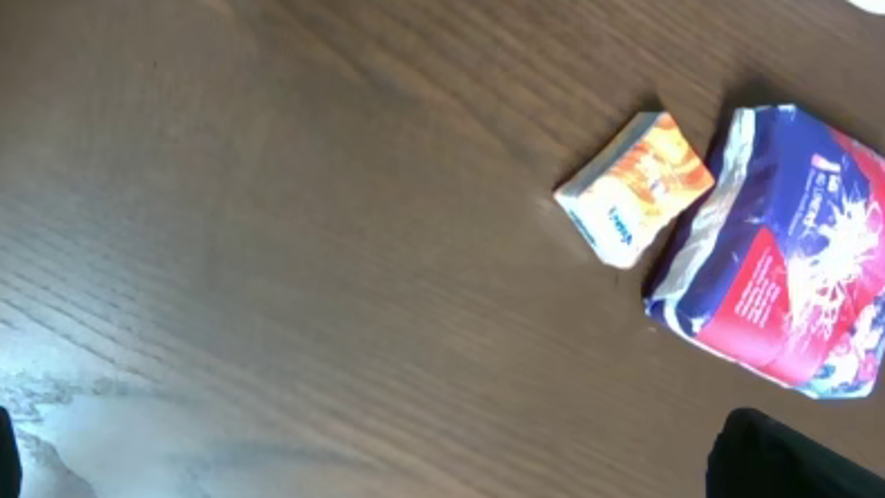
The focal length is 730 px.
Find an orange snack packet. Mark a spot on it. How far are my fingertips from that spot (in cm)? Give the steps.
Where the fingertips would meet: at (352, 447), depth ≈ 9.5 cm
Orange snack packet: at (646, 178), depth ≈ 38.3 cm
Ahead = object depth - fingertip depth = 38.3 - 9.5 = 28.8 cm
Right of the fingertips ≈ 15.2 cm
Down from the fingertips ≈ -4.0 cm
Distance = √(ahead² + right² + down²) = √(28.8² + 15.2² + (-4.0)²) = 32.8 cm
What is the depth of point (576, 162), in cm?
41.1
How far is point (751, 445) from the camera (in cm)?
8.5
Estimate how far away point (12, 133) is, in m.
0.344
